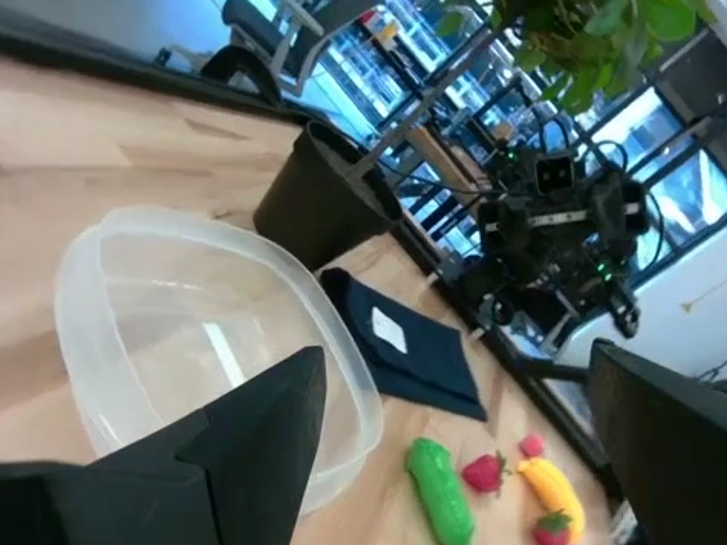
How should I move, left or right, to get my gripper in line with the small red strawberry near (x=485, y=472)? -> Right.
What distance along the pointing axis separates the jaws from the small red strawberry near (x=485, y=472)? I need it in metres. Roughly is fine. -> 0.26 metres.
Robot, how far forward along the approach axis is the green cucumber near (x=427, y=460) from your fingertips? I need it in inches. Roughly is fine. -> 8 inches.
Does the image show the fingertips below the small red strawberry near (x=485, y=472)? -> No.
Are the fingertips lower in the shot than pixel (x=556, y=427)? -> No.
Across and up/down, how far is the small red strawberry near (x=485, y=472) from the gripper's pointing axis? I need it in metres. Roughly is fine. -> 0.06 metres to the right; 0.26 metres down.
